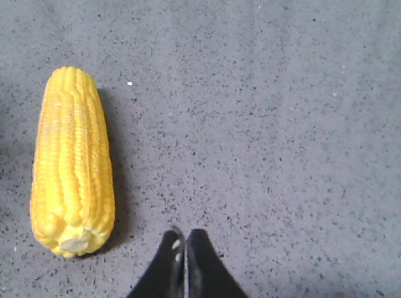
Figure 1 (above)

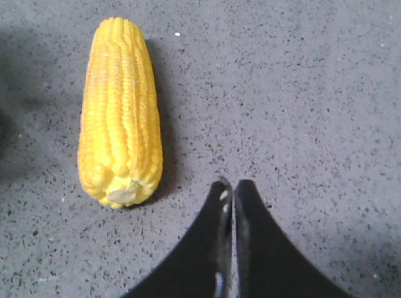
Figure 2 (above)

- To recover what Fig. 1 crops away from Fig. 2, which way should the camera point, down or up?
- down
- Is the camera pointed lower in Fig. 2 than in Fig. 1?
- yes
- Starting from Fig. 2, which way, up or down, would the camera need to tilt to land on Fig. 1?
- up
